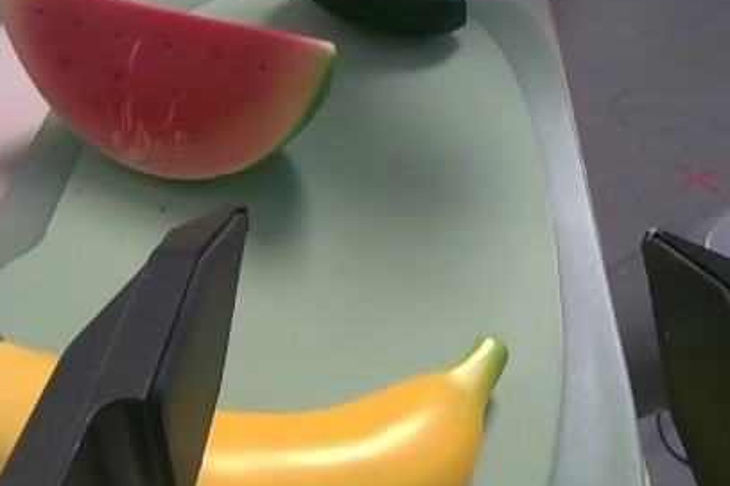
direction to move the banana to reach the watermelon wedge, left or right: left
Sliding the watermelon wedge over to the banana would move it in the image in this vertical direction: down.
